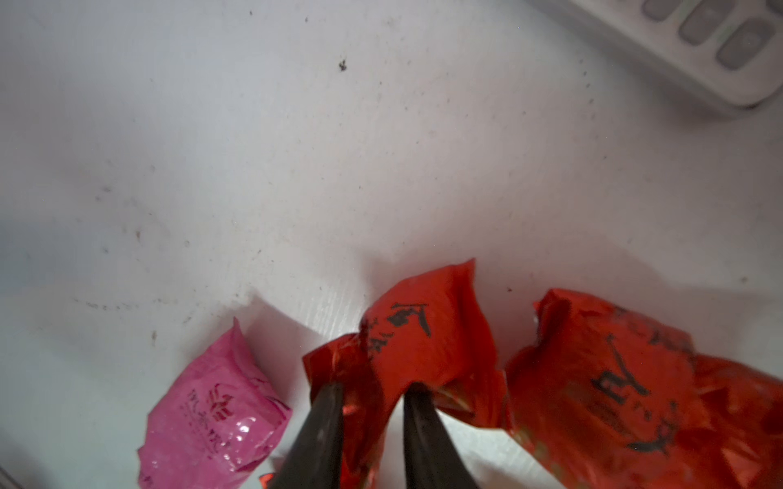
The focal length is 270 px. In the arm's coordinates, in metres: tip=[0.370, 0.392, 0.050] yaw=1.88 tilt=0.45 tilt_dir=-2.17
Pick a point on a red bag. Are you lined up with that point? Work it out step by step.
Red bag: at (423, 338)
Spot straight below the gripper: (382, 400)
Offset right in the image ≈ 0.014 m
Offset up in the image ≈ 0.025 m
Image right, in the arm's axes = (cos(yaw), sin(yaw)) = (cos(1.88), sin(1.88)) = (-0.304, 0.953)
Image up, in the arm's axes = (-sin(yaw), cos(yaw)) = (-0.953, -0.304)
Move = offset right * image right + offset up * image up = 0.014 * (-0.304, 0.953) + 0.025 * (-0.953, -0.304) = (-0.028, 0.006) m
Goal = tip + move = (0.370, 0.392) + (-0.028, 0.006) = (0.342, 0.398) m
Length of the move = sqrt((-0.028)^2 + 0.006^2) = 0.029 m
Lined up (within 0.02 m)? 0.029 >= 0.02, so no
